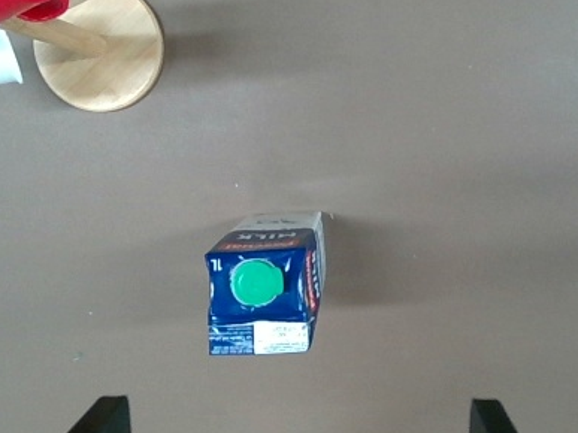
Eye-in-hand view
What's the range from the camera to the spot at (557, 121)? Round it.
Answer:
0.55 meters from the camera.
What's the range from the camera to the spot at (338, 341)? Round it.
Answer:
0.61 meters from the camera.
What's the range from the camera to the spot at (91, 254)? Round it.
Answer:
0.62 meters from the camera.
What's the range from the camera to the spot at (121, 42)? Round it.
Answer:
0.58 meters from the camera.
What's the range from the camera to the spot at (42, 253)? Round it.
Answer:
0.63 meters from the camera.
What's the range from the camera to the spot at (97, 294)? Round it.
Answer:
0.63 meters from the camera.
